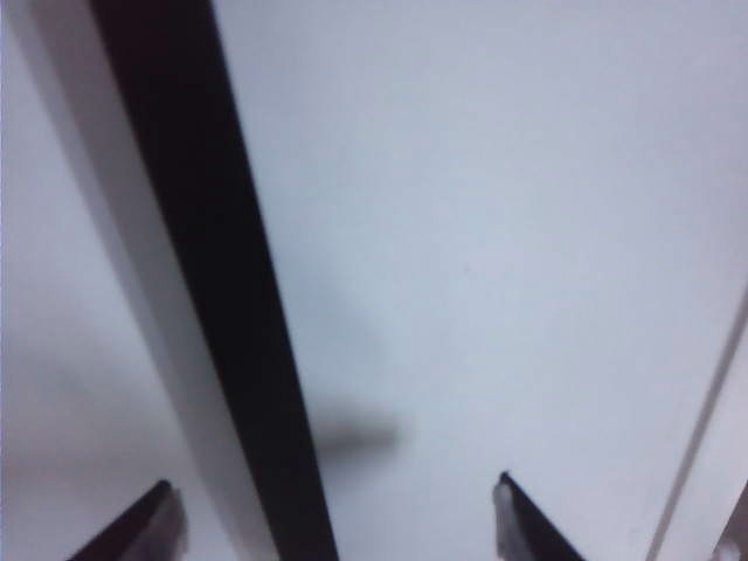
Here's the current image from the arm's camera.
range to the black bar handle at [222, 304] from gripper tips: 3.9 cm
